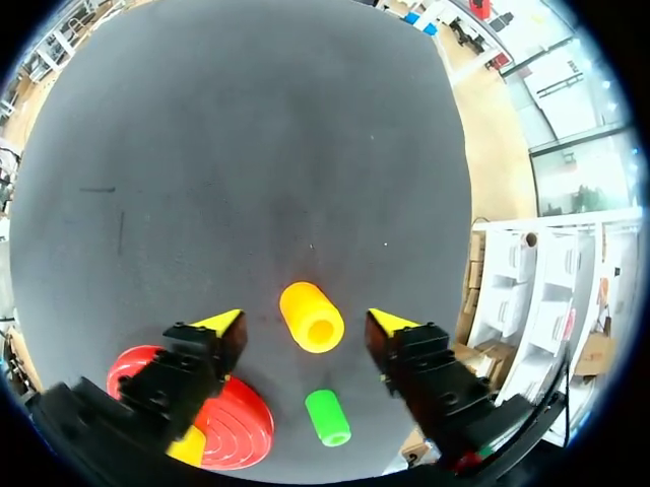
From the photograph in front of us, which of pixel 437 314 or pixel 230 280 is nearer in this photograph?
pixel 230 280

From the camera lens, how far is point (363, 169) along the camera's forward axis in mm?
157

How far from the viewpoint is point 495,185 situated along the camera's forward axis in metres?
1.147

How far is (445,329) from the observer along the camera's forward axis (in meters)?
0.176

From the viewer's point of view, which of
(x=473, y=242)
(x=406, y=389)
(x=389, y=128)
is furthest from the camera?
(x=473, y=242)

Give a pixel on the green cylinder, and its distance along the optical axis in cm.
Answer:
(327, 416), 12.3 cm

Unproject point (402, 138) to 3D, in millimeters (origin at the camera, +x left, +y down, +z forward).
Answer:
(-79, -88, 164)

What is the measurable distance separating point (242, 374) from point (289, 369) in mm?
39

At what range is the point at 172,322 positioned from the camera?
0.128 m

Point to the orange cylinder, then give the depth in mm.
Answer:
(312, 318), 100 mm

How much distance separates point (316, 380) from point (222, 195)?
0.538 ft

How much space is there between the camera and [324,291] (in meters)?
0.153

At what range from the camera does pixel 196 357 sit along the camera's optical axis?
0.204ft

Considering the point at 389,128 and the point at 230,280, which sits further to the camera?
the point at 389,128

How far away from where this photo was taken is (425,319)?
16.9 cm

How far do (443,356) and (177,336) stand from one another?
0.101 m

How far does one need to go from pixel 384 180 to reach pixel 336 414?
7.56 inches

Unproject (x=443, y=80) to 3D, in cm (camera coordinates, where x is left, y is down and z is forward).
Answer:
(-16.4, -19.8, 17.8)

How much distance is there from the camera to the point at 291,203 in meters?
0.147
